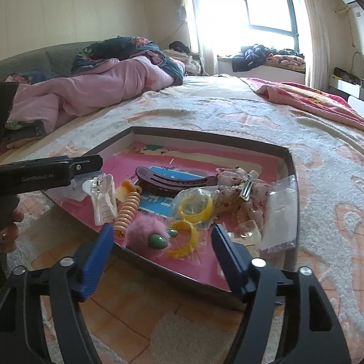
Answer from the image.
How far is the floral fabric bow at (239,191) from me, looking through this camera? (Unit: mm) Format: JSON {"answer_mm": 177}
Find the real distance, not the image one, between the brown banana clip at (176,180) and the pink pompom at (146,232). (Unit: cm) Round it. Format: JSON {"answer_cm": 11}
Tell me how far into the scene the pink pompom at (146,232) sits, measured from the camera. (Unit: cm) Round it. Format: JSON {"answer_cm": 13}
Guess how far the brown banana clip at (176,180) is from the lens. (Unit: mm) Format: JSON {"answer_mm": 229}
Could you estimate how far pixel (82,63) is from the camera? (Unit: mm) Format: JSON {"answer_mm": 823}
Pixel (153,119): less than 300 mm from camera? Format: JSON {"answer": false}
